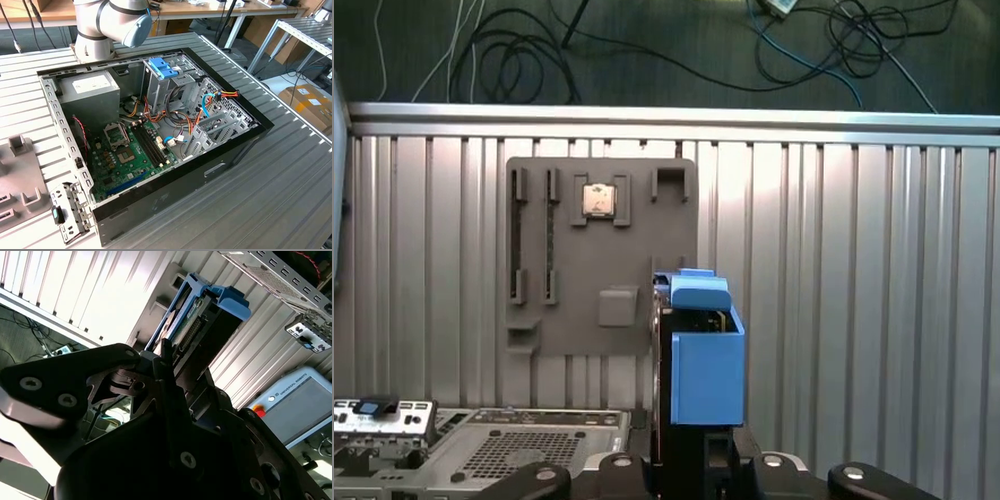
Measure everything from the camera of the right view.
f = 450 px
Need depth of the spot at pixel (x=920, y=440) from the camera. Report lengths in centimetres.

50.1

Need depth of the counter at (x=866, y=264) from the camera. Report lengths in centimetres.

50.0

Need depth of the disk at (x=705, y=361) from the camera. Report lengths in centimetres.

11.7

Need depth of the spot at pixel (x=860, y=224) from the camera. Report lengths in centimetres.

50.0

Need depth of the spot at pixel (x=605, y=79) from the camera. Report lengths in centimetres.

131.8

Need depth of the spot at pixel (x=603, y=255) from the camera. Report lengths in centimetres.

48.4

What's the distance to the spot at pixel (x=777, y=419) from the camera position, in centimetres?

49.9

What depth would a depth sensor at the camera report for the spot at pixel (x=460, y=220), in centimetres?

48.8

